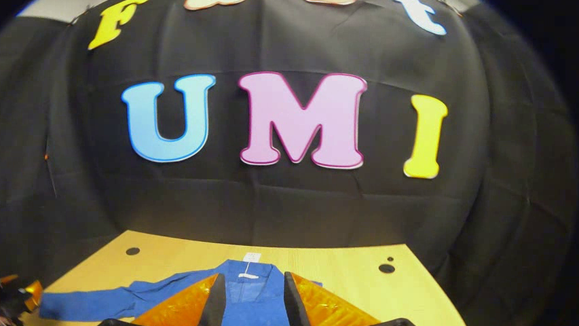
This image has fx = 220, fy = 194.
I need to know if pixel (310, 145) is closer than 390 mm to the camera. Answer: no
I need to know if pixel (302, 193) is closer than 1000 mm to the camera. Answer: yes
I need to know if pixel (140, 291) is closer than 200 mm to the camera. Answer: no
